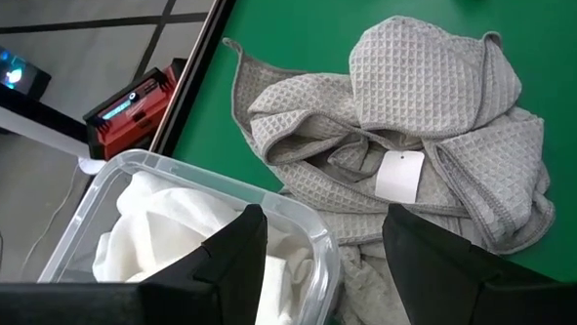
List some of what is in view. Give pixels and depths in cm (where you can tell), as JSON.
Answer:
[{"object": "white towel", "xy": [166, 222], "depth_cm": 18.9}, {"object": "clear bin", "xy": [176, 168]}]

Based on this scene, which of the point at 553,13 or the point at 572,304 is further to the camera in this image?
the point at 553,13

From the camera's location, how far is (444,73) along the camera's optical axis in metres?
0.27

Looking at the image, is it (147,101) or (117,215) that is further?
(147,101)

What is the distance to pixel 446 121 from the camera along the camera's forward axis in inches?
10.20

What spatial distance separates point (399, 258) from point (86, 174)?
2092 mm

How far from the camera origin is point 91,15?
7.931 feet

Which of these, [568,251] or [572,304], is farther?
[568,251]

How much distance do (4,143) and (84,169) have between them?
930mm

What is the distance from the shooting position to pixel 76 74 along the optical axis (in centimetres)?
219.4

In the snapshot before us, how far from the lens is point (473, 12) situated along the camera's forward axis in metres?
0.34

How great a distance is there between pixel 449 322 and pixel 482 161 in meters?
0.21

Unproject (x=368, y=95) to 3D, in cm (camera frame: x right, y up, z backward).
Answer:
(7.4, 6.2, -29.0)

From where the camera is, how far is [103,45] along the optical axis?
2.20 m

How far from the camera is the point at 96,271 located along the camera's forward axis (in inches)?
8.58

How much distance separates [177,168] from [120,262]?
0.246 ft

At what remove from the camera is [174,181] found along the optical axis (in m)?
0.21

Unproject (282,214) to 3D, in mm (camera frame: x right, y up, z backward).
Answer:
(-3, -28, -171)
